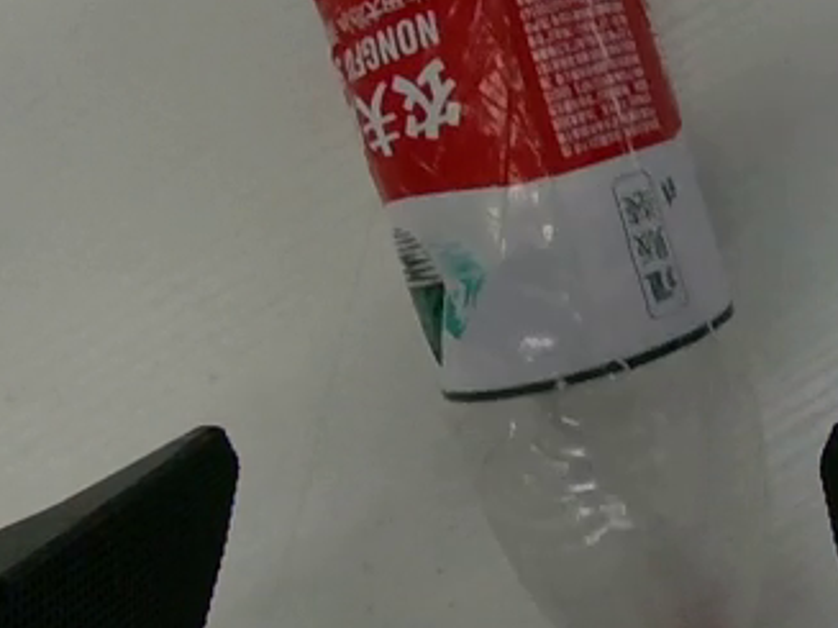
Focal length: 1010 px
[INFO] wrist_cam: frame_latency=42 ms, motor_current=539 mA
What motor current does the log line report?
The log line reports a motor current of 539 mA.
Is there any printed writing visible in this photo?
Yes, there is.
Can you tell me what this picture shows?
A clear plastic bottle with a red and white label lies on a pale surface, with the dark fingers of a gripper on either side near the bottom of the view.
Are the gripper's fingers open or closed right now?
The gripper is open, with its fingers spread wide apart.
